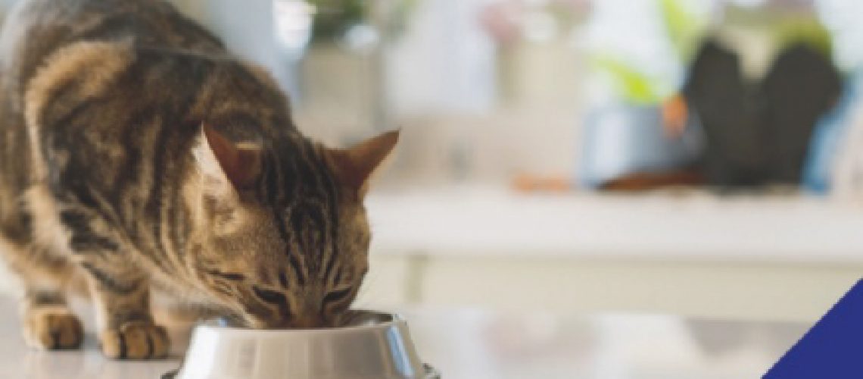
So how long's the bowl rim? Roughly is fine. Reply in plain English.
Maybe 5 inches.

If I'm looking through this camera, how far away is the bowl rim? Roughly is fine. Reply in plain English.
That's 39 inches.

